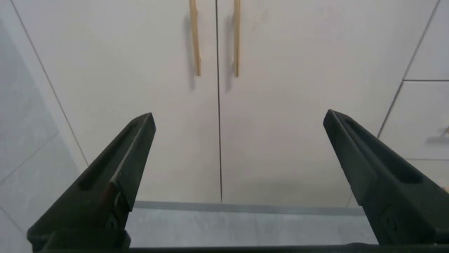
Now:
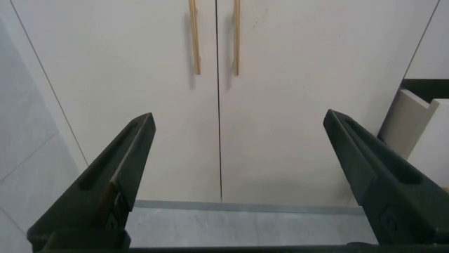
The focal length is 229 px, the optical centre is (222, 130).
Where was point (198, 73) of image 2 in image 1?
[198, 74]
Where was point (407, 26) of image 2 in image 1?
[407, 27]
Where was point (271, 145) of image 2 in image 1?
[271, 146]
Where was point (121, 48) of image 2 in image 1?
[121, 50]
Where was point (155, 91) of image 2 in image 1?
[155, 92]
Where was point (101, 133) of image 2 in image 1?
[101, 134]
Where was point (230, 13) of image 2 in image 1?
[230, 15]
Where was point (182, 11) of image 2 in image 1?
[182, 13]
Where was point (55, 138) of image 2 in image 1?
[55, 138]
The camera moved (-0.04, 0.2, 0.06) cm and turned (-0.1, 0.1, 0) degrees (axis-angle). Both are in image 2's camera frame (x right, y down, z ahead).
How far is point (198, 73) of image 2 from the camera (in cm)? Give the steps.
Match in image 1: (198, 74)
Lens distortion: small
With the camera's turn undone = (198, 74) rotated by (0.1, -0.1, 0) degrees = (198, 74)
Parallax in y = 74 - 73 = 1 px, too small to triangulate
Depth by eye: about 47.6 cm
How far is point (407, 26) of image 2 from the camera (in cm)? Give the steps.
Match in image 1: (407, 27)
Lens distortion: small
With the camera's turn undone = (407, 27) rotated by (0.1, -0.1, 0) degrees = (406, 27)
Parallax in x = 406 - 407 = -1 px, too small to triangulate
Depth by eye: about 43.3 cm
